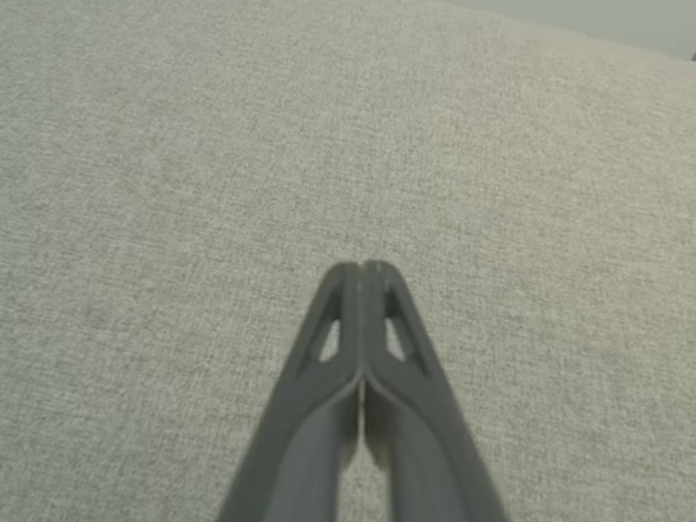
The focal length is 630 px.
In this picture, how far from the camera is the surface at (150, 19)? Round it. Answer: Depth: 13 inches.
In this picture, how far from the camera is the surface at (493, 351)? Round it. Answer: Depth: 8 inches.
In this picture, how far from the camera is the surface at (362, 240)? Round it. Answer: Depth: 9 inches.
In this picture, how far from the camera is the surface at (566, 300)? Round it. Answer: Depth: 8 inches.
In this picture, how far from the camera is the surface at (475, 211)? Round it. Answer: Depth: 9 inches.
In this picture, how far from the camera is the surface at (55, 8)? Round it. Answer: Depth: 13 inches.
